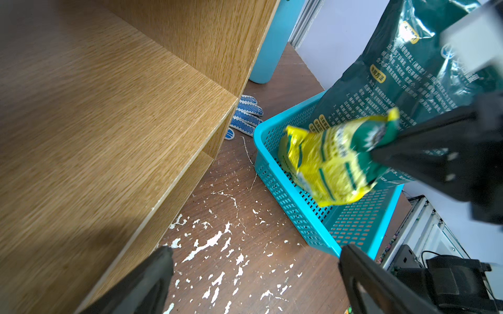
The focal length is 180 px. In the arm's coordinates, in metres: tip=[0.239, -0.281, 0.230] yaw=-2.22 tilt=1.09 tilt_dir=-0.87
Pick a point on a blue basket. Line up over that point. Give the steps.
Blue basket: pixel (360, 220)
Spot straight below the gripper: (197, 268)
Error right in the image ≈ 0.285 m
Error up in the image ≈ 0.076 m
Image right, in the arm's axes = (cos(yaw), sin(yaw)) = (cos(-2.22), sin(-2.22)) = (-0.605, -0.797)
Image up, in the arm's axes = (-sin(yaw), cos(yaw)) = (0.797, -0.605)
Move = error right × image right + error up × image up = 0.285 × (-0.605, -0.797) + 0.076 × (0.797, -0.605) = (-0.112, -0.273) m
Target = tip + move = (0.239, -0.281) + (-0.112, -0.273) = (0.127, -0.554) m
Length of the move = √((-0.112)² + (-0.273)²) = 0.295 m
Lined up before moving (within 0.02 m)? 0.295 ≥ 0.02, so no
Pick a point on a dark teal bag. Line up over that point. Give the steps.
Dark teal bag: pixel (407, 73)
Spot straight below the gripper: (197, 268)
Error right in the image ≈ 0.195 m
Error up in the image ≈ 0.196 m
Image right, in the arm's axes = (cos(yaw), sin(yaw)) = (cos(-2.22), sin(-2.22)) = (-0.605, -0.797)
Image up, in the arm's axes = (-sin(yaw), cos(yaw)) = (0.797, -0.605)
Move = error right × image right + error up × image up = 0.195 × (-0.605, -0.797) + 0.196 × (0.797, -0.605) = (0.038, -0.274) m
Target = tip + move = (0.239, -0.281) + (0.038, -0.274) = (0.277, -0.555) m
Length of the move = √(0.038² + (-0.274)²) = 0.277 m
Lined up before moving (within 0.02 m)? 0.277 ≥ 0.02, so no
